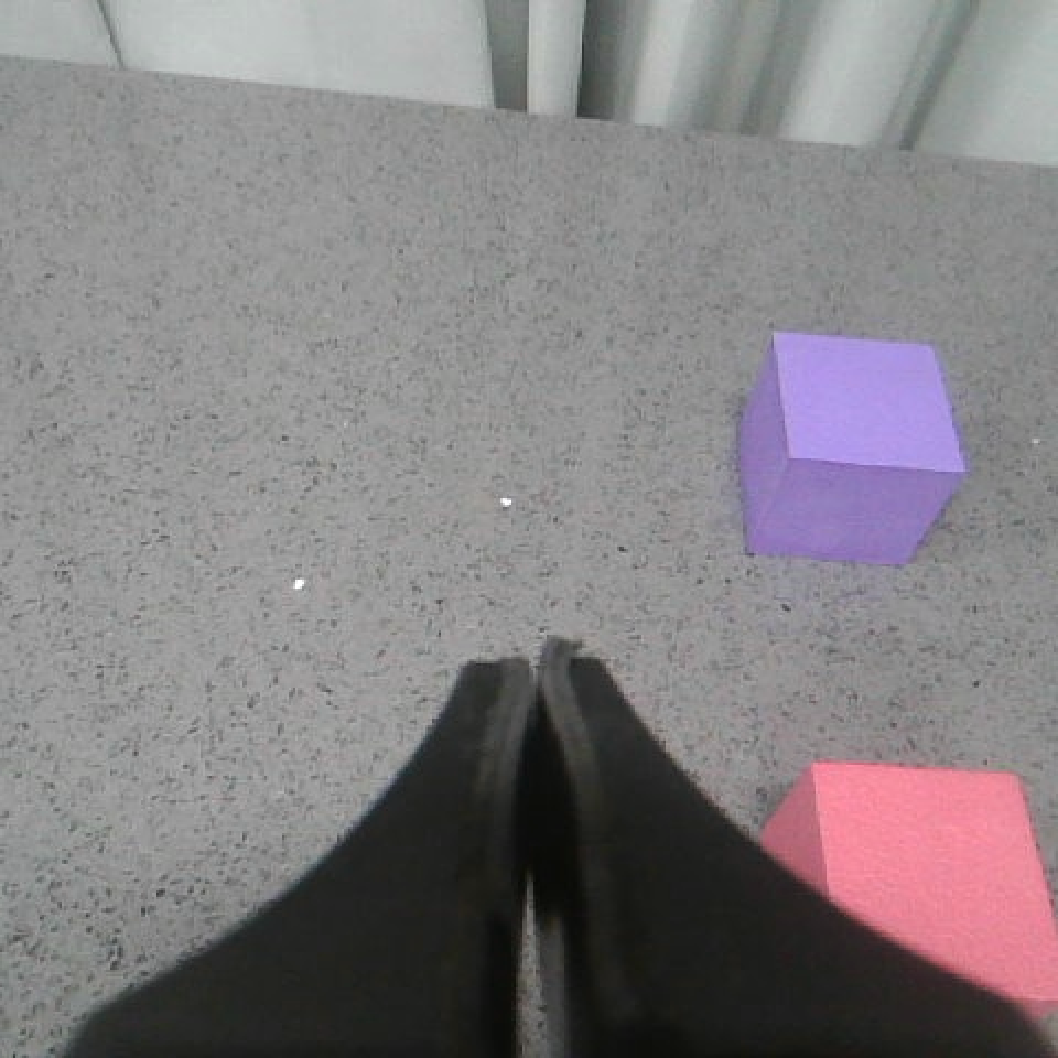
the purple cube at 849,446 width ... 83 millimetres
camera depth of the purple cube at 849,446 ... 374 millimetres
